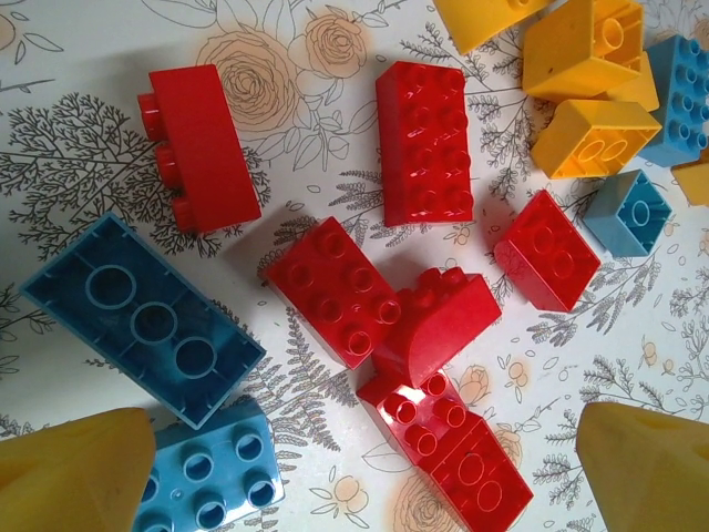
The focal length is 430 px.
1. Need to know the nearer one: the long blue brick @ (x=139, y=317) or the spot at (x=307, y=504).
Pretty sure it's the long blue brick @ (x=139, y=317).
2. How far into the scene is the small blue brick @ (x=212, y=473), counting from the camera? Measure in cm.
The depth is 13.7 centimeters.
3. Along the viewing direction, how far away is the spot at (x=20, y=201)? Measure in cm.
13.5 centimeters from the camera.
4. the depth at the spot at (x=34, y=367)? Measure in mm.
That's 135 millimeters.
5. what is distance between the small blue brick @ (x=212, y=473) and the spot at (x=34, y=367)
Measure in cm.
Approximately 6.5 centimeters.
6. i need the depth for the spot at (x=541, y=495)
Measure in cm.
It's roughly 21.6 centimeters from the lens.
